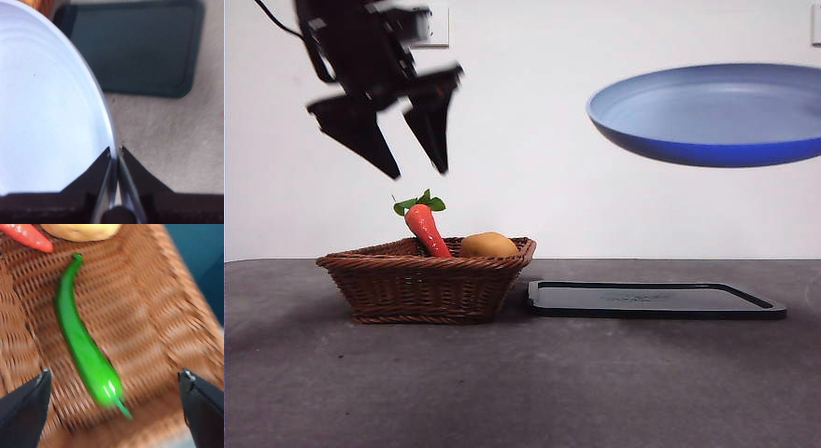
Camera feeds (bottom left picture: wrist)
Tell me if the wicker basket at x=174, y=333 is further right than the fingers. yes
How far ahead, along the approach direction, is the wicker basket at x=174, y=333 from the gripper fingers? That'd be 6.1 in.
